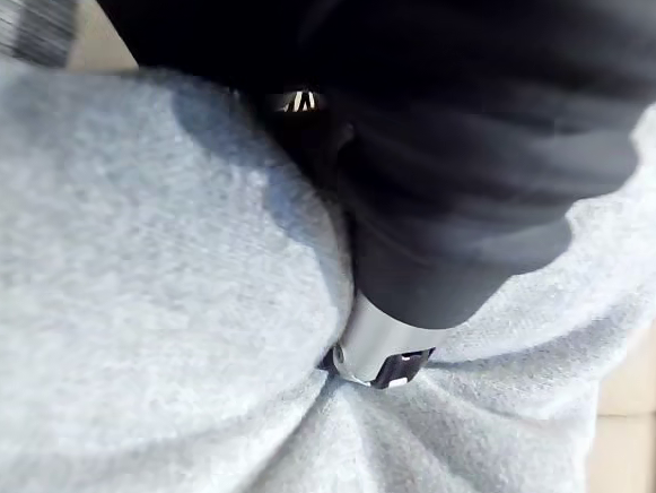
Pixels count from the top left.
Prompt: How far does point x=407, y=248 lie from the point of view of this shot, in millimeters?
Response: Around 64 millimeters

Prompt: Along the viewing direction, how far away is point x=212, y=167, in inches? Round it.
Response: Around 3 inches

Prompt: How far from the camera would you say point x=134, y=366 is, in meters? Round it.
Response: Around 0.07 meters

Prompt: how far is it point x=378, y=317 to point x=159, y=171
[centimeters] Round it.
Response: Around 5 centimeters

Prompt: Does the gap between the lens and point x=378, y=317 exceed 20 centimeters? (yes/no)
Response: No

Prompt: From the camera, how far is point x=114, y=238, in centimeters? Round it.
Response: Around 7 centimeters

